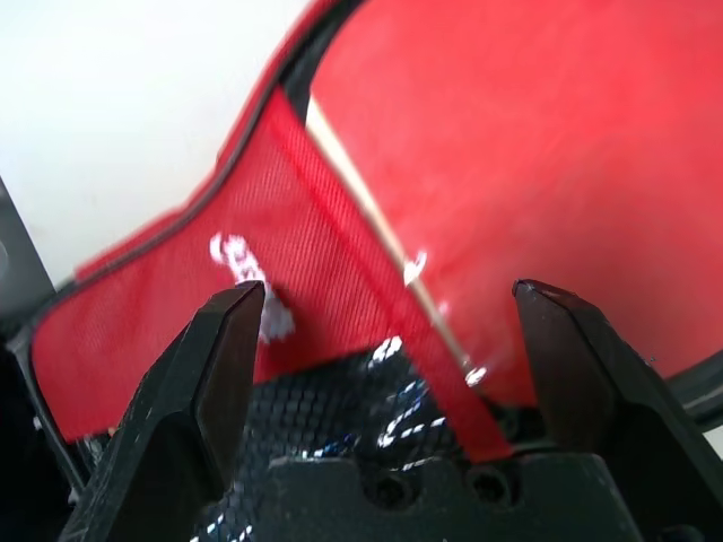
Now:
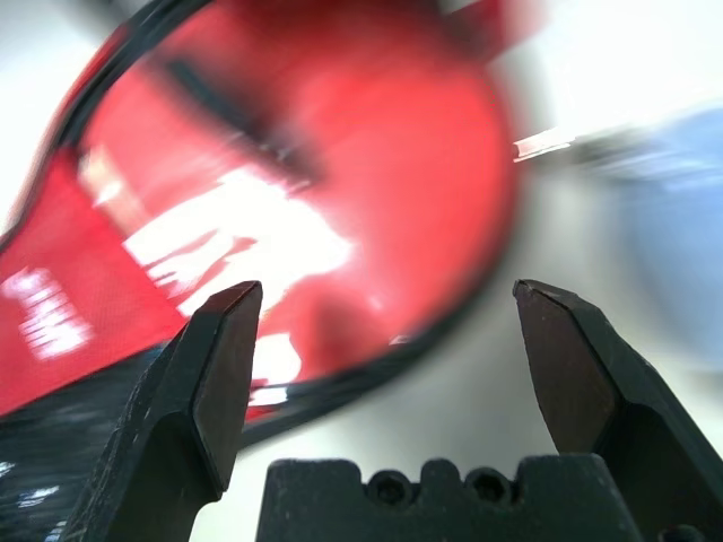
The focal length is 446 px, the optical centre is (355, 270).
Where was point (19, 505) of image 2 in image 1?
hidden
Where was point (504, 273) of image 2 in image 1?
out of view
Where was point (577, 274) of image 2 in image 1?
out of view
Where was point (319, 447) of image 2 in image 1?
hidden
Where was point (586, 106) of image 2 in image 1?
out of view
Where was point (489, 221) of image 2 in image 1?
out of view
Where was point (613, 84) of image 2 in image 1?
out of view
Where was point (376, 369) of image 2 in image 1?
hidden
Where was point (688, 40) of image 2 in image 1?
out of view
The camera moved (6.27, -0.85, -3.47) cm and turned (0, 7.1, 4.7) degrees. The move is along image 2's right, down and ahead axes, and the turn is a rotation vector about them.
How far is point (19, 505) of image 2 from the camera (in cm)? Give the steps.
Same point in image 1: hidden, so can't triangulate
Estimated depth ≈ 16.8 cm
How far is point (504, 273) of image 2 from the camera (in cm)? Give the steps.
Same point in image 1: out of view, so can't triangulate
Estimated depth ≈ 18.3 cm
